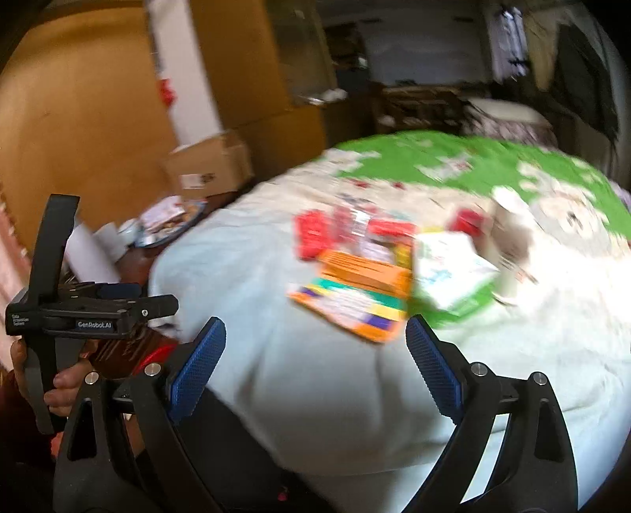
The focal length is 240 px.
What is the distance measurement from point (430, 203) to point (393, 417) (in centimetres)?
29.9

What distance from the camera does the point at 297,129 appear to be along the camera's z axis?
996 mm

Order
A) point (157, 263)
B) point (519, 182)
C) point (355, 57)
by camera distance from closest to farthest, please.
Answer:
1. point (519, 182)
2. point (157, 263)
3. point (355, 57)

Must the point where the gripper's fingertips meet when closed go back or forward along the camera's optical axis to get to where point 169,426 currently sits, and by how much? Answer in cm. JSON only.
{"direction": "back", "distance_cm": 8.6}

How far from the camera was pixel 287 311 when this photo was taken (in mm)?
241

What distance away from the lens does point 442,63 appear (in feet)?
7.984

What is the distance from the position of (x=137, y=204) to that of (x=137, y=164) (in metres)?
0.200

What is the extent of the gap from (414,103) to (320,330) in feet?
6.459

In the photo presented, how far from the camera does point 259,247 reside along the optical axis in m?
0.352

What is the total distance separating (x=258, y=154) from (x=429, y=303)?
3.780 feet

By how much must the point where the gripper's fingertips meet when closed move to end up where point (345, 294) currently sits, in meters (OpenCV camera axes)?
(0.027, 0.004, 0.101)

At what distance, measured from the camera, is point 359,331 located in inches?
7.29

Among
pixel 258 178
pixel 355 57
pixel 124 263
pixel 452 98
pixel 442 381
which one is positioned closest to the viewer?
pixel 442 381

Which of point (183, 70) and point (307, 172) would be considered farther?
point (183, 70)

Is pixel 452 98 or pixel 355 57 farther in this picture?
pixel 355 57

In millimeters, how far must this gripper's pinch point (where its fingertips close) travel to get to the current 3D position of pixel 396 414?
95

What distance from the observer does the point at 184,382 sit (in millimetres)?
67

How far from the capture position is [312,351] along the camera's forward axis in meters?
0.198

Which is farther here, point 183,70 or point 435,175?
point 183,70

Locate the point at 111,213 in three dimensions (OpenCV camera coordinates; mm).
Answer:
(-914, -172, 784)

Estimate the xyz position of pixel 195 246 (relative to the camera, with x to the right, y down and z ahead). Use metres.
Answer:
(-0.223, -0.011, 0.407)

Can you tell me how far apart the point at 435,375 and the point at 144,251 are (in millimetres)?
949

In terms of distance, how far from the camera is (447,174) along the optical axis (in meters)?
0.407

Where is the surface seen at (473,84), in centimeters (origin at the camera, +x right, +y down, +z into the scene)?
(237.1, -254.7, 243.3)

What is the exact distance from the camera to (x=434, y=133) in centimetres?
68.8

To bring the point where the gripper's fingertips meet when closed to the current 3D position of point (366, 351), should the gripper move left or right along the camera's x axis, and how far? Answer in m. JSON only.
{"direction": "right", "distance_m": 0.039}

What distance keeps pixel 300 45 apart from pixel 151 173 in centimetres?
109.5
